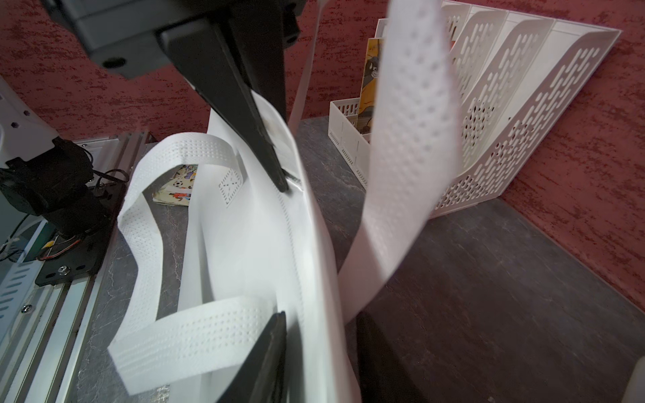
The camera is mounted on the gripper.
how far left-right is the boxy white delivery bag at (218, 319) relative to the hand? left by 4.5 centimetres
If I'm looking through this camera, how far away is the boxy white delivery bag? 9.9 centimetres
